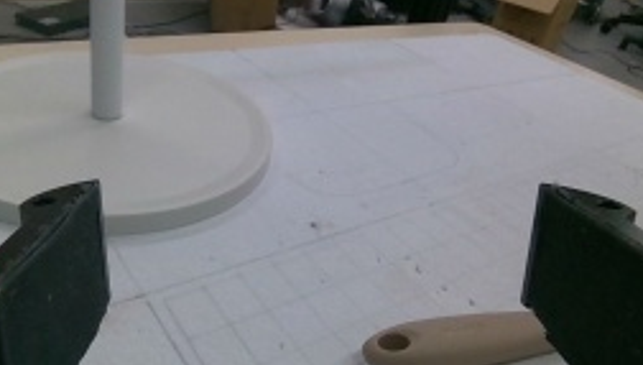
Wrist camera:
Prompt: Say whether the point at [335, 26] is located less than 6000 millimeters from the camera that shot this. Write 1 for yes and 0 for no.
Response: 1

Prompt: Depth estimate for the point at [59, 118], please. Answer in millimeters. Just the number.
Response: 324

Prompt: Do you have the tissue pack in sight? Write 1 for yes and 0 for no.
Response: 0

